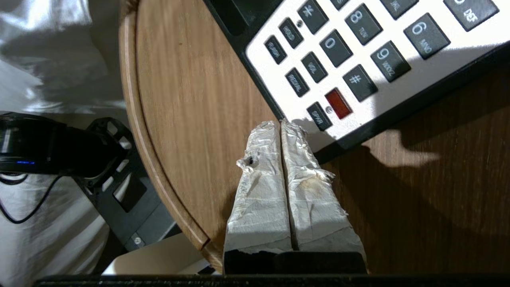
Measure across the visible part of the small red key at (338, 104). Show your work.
True size: about 1.4 cm
Edge pixels: (330, 91), (346, 116)
Size in the image = sqrt((346 - 330)^2 + (116 - 91)^2) = 30 px
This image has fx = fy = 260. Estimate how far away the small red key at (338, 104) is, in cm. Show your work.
Distance = focal length * true size / size in the image = 260 * 1.4 / 30 = 12.1 cm
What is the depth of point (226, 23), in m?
0.159
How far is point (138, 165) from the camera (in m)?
0.499
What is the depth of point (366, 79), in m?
0.114
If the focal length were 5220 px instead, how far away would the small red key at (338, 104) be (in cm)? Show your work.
Distance = focal length * true size / size in the image = 5220 * 1.4 / 30 = 243.6 cm
